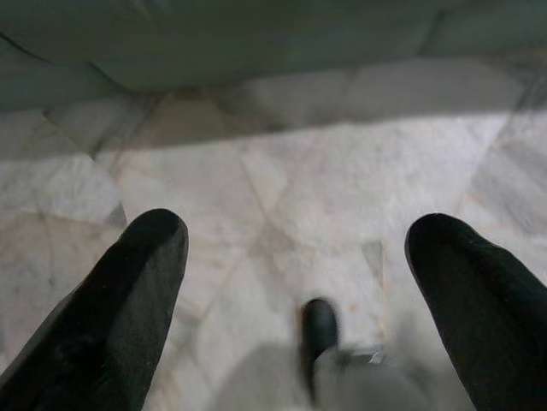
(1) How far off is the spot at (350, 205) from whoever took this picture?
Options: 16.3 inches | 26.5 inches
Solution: 26.5 inches
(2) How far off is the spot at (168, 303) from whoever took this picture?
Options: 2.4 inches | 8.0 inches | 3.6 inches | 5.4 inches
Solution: 3.6 inches
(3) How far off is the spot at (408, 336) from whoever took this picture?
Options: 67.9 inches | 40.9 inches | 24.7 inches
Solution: 24.7 inches
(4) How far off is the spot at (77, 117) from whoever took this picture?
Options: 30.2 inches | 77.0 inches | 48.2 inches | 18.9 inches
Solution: 30.2 inches
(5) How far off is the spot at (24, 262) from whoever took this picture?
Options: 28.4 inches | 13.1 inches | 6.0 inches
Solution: 28.4 inches
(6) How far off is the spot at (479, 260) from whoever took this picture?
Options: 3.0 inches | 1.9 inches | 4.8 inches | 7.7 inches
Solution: 3.0 inches
